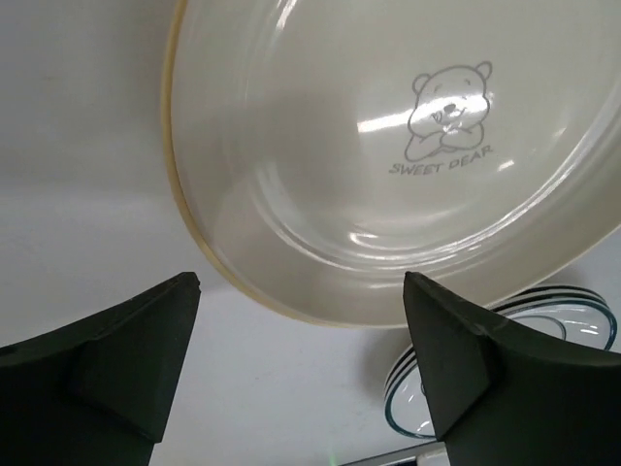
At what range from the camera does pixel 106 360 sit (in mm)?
83

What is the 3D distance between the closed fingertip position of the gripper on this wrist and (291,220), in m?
0.04

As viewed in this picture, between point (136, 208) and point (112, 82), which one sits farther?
point (136, 208)

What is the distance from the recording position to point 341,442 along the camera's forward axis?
37.9 cm

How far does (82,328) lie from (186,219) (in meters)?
0.05

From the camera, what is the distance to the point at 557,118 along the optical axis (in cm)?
17.1

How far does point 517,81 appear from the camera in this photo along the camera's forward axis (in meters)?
0.16

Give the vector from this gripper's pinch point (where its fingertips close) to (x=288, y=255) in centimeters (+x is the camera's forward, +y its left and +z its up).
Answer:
(2.7, 0.6, 0.8)

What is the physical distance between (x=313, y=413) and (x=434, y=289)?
0.825ft

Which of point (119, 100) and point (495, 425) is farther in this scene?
point (119, 100)

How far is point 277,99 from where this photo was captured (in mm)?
145

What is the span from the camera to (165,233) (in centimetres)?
17.9

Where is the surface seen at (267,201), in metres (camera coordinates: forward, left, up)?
(0.164, 0.020, 0.016)

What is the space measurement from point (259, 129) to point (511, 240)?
0.14m

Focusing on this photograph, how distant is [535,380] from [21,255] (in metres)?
0.20

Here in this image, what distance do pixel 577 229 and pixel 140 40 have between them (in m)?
0.21

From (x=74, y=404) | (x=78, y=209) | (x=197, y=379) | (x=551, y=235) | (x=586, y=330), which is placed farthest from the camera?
(x=586, y=330)

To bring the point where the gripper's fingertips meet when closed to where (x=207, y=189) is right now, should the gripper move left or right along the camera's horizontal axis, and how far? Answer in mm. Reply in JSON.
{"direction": "left", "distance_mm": 33}

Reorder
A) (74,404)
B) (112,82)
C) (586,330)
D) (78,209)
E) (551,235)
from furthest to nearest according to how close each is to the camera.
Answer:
(586,330), (551,235), (78,209), (112,82), (74,404)

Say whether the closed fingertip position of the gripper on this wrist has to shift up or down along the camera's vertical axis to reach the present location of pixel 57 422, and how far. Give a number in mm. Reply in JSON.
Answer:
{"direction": "down", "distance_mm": 17}

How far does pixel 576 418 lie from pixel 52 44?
6.58 inches

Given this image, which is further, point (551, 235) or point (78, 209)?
point (551, 235)

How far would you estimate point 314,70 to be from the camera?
0.14 metres

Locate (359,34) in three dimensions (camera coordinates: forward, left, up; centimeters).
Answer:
(13.7, -1.7, 7.4)

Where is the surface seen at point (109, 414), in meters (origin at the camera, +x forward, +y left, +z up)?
(0.085, 0.046, -0.040)

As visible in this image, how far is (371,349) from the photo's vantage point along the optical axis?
0.28 meters

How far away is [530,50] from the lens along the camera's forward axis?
15.2 centimetres
